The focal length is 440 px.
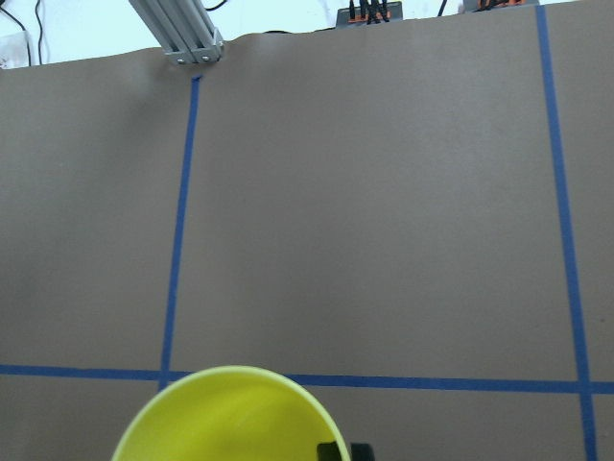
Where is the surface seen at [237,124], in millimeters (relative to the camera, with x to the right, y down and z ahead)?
(-82, -123, 522)

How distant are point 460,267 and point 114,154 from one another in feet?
1.38

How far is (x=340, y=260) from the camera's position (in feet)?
1.49

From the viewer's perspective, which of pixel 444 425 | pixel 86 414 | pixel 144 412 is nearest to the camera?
pixel 144 412

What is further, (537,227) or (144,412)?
(537,227)

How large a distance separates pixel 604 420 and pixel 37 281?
23.14 inches

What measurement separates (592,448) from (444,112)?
34.0 cm

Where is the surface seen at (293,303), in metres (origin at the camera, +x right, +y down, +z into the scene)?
(-0.014, 0.076, 0.449)

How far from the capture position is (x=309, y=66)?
20.73 inches

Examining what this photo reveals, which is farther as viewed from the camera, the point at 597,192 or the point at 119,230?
the point at 119,230

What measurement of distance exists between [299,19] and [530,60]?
0.34 metres

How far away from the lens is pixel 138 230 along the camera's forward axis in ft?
1.66

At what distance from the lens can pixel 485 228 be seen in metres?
0.44

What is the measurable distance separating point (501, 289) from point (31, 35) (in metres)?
0.85

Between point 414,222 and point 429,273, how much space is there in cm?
5.4

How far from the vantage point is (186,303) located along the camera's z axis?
469 millimetres

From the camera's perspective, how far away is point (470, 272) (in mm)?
427

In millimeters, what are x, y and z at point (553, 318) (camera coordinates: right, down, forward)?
(224, 81, 402)

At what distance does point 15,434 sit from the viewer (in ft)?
1.52

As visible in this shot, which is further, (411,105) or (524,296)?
(411,105)

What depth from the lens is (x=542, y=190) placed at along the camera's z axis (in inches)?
17.15

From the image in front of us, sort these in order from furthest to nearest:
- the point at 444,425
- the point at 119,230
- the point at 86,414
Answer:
the point at 119,230, the point at 86,414, the point at 444,425

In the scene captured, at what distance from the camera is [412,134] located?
0.48 metres
